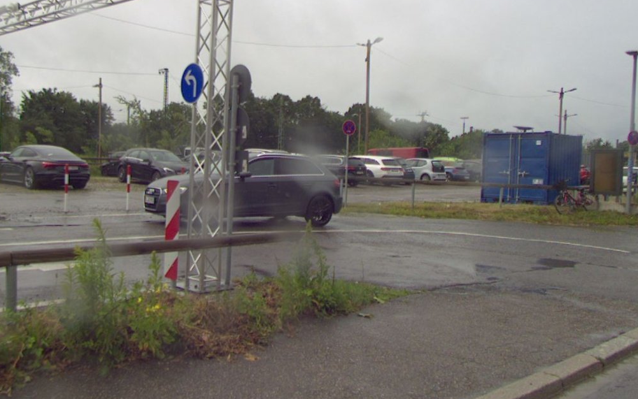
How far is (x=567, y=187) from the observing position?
19.3m

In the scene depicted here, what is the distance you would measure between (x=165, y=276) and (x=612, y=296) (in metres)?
5.36

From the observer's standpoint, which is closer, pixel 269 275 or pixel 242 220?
pixel 269 275

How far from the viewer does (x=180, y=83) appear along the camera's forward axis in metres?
6.76

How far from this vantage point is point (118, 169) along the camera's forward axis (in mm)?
25477

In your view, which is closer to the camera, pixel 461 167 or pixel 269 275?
pixel 269 275

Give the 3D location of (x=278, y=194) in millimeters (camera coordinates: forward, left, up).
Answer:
(12598, 827, 89)

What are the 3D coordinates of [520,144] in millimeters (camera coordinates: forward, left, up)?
(21462, -6318, 1717)

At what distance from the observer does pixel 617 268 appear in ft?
35.1

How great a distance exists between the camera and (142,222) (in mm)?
11904

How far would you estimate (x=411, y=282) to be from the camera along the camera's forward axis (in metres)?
7.92

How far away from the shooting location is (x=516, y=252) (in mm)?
11887

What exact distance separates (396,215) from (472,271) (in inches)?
325

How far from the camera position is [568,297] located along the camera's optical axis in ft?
26.4

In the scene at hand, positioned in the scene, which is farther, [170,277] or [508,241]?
[508,241]

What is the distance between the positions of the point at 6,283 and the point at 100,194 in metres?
12.6

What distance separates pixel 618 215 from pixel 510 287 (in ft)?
39.5

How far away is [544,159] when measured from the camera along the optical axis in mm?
20991

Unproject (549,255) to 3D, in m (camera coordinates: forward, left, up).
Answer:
(11.81, -3.93, -0.92)

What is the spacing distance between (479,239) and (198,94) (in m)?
7.93

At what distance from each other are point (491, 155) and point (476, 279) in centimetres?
1432

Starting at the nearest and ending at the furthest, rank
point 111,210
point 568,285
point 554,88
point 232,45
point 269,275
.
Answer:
point 232,45 < point 269,275 < point 568,285 < point 111,210 < point 554,88

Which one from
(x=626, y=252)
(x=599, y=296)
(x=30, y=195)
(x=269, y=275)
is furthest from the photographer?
(x=30, y=195)
